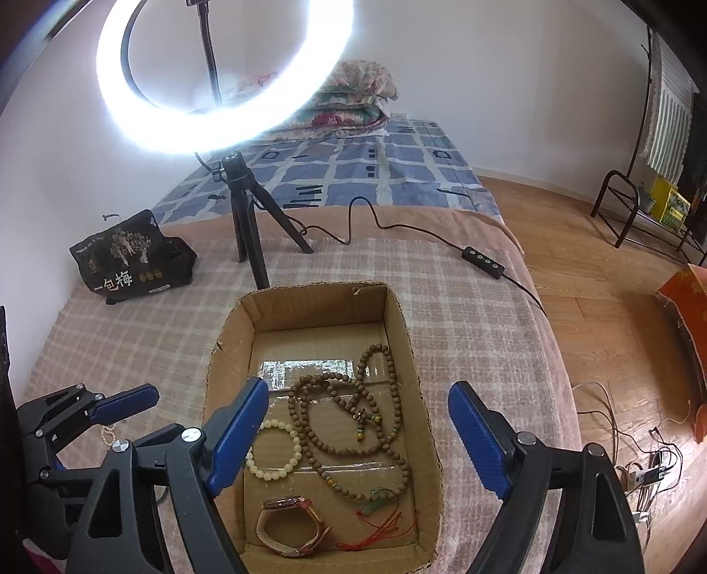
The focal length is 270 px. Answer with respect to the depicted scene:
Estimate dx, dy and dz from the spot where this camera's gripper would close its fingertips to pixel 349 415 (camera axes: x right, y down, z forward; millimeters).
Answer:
(-7, 67, 116)

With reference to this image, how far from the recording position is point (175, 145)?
19.9 cm

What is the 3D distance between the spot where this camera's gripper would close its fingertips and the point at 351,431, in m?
0.132

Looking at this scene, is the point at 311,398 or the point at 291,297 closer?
the point at 311,398

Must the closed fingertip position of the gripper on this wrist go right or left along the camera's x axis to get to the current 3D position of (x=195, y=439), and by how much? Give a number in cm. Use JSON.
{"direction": "left", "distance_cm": 5.2}

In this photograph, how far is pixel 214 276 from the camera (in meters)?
0.391

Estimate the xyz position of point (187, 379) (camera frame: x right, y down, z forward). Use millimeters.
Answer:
(-204, 89, 275)

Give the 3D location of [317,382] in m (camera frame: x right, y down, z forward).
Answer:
(-0.037, 0.074, 0.258)

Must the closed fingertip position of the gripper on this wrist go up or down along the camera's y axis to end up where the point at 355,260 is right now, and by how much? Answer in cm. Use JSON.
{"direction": "up", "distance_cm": 10.4}

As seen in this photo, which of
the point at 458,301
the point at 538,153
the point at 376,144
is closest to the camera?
the point at 458,301

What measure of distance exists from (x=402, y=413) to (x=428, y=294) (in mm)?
166

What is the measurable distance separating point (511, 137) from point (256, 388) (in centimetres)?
174.4

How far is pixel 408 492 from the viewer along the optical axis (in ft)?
0.626

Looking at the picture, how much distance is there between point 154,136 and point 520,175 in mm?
1804

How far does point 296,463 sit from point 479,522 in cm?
18.0

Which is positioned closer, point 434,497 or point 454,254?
point 434,497

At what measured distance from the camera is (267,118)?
19.7 centimetres

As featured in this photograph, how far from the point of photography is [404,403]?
23.5cm

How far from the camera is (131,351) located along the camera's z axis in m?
0.299

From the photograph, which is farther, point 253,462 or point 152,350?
point 152,350

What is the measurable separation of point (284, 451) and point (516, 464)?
0.708ft

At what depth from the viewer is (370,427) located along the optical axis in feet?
0.775

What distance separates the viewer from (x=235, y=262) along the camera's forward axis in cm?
40.9

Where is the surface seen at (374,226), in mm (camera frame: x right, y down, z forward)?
(33, -136, 448)

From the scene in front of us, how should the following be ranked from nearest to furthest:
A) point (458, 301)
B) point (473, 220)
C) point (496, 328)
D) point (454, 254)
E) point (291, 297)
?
1. point (291, 297)
2. point (496, 328)
3. point (458, 301)
4. point (454, 254)
5. point (473, 220)

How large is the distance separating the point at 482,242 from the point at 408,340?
11.46 inches

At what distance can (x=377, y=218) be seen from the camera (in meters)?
0.465
